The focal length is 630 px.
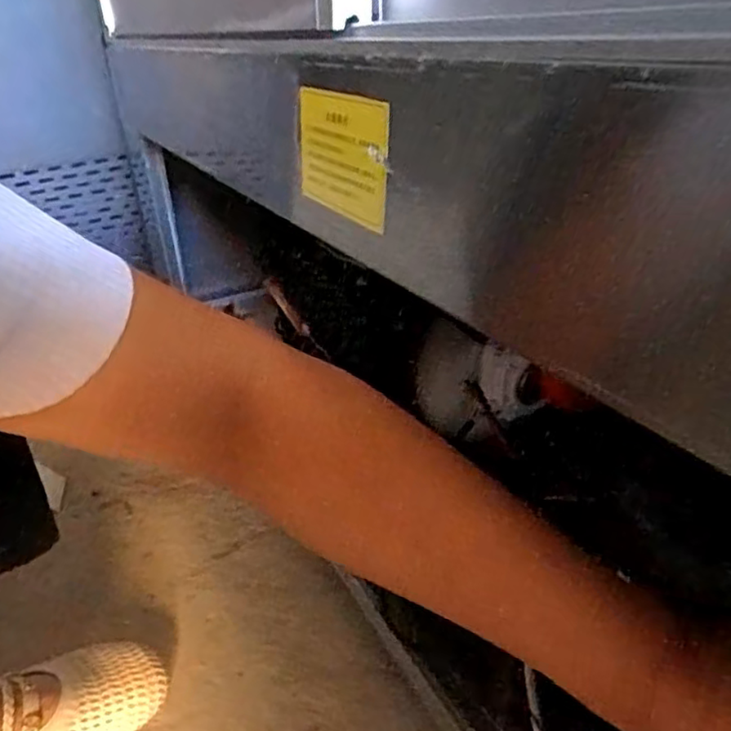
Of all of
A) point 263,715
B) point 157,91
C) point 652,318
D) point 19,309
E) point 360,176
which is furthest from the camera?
point 157,91

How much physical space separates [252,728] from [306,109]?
20.04 inches

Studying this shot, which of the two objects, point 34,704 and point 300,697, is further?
point 300,697

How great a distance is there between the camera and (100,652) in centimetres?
55.8

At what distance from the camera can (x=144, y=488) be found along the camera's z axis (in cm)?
85.0

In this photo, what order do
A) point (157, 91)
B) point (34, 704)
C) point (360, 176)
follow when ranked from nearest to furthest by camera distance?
point (360, 176), point (34, 704), point (157, 91)

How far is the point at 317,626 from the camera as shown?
0.642 m

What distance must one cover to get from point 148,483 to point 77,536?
0.406ft

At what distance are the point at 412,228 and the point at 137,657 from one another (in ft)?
1.601

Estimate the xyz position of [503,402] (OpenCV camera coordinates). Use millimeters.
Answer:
(127, 39, 614)

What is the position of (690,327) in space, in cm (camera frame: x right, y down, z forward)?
(13.6, -1.4, 28.8)

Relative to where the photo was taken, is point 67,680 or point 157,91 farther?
point 157,91

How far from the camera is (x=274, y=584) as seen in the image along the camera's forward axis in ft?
2.286

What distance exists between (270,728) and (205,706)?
6.8 centimetres

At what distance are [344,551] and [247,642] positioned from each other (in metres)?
0.425

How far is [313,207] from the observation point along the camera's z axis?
1.282 ft

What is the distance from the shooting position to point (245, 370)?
261mm

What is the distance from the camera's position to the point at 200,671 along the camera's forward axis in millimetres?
590

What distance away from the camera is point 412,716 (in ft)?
1.825

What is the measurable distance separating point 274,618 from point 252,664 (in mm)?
60

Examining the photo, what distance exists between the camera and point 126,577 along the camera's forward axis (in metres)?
0.708

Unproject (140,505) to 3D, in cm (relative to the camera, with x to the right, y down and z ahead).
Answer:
(-31.2, 19.5, 82.5)
